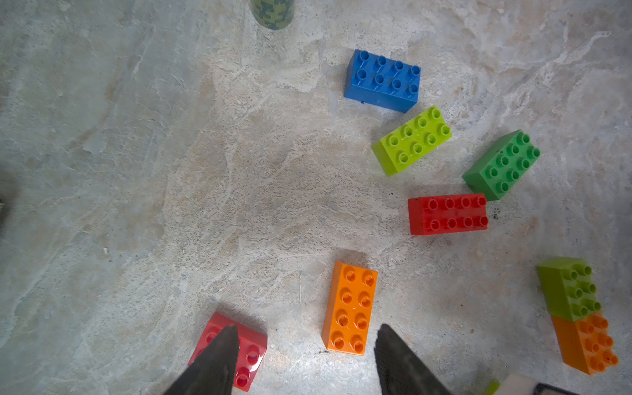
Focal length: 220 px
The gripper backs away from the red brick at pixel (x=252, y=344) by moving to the right.
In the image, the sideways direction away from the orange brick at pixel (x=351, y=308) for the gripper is left.
